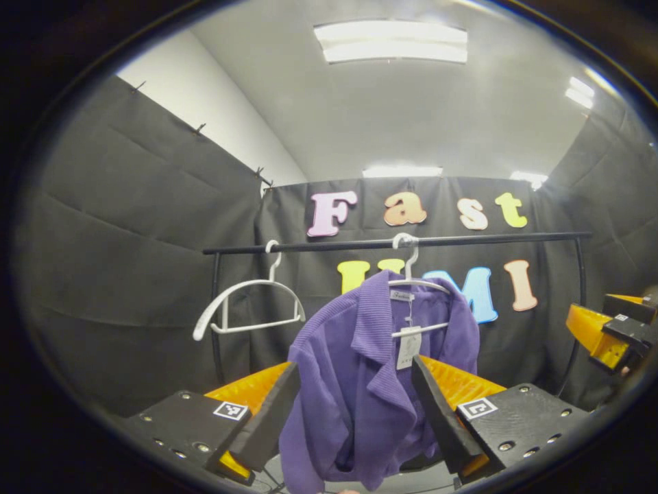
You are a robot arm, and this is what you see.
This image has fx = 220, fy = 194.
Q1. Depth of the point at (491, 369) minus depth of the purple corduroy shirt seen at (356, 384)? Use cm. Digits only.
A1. 38.8

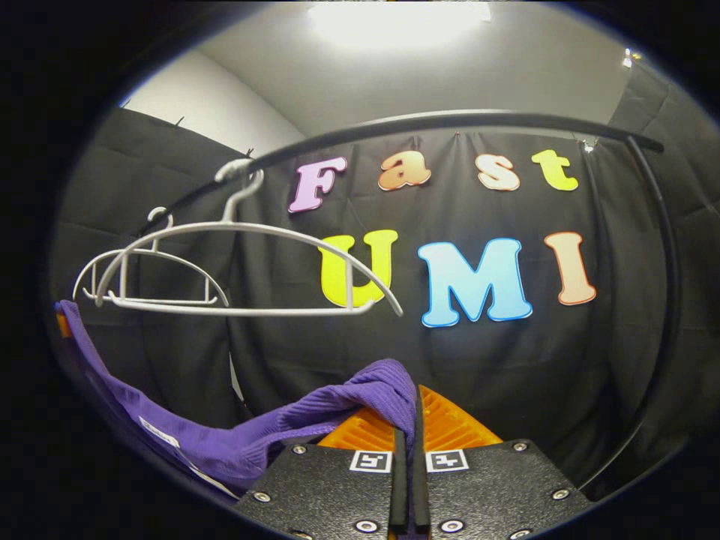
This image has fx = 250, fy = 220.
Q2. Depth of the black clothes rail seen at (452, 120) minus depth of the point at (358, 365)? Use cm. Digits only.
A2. -59.1

